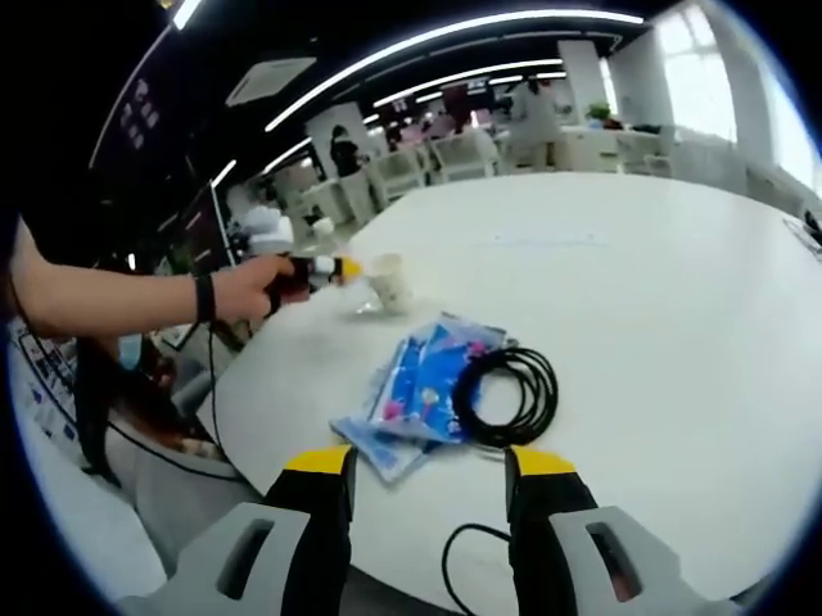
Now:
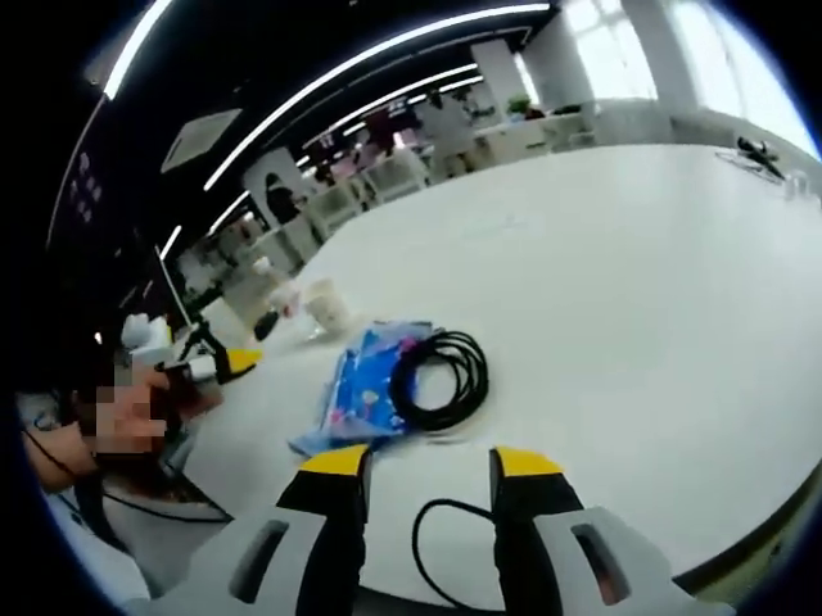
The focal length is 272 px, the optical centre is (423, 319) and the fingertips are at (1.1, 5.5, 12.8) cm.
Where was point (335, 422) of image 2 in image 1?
[392, 418]
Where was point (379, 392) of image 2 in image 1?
[440, 392]
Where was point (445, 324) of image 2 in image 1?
[515, 334]
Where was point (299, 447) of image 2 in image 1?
[343, 431]
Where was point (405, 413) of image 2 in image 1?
[465, 422]
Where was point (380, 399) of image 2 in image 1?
[440, 401]
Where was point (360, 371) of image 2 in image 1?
[424, 366]
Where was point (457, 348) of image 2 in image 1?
[529, 366]
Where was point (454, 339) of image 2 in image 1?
[527, 356]
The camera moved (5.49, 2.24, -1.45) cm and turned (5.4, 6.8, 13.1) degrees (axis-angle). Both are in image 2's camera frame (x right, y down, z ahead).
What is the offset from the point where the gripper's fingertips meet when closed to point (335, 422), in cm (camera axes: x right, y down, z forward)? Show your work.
In image 1: (392, 418)
Lens distortion: too large to triangulate
Estimated depth ≈ 24.5 cm
Right of the camera ≈ -8.7 cm
Down from the camera ≈ 10.3 cm
From the fingertips = (right, down, depth) − fingertips = (-8.7, 10.3, 24.5) − (1.1, 5.5, 12.8) = (-9.8, 4.8, 11.7) cm
Between the fingers? no
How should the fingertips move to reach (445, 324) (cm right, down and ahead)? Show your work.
In image 1: (515, 334)
Lens distortion: too large to triangulate
Estimated depth ≈ 36.0 cm
Right of the camera = (x − centre x) × depth ÷ focal length = (445 − 423) × 36.0 ÷ 272 = 2.9 cm
Down from the camera = (y − centre y) × depth ÷ focal length = (324 − 319) × 36.0 ÷ 272 = 0.7 cm
From the fingertips = (right, down, depth) − fingertips = (2.9, 0.7, 36.0) − (1.1, 5.5, 12.8) = (1.8, -4.8, 23.2) cm
Between the fingers? no
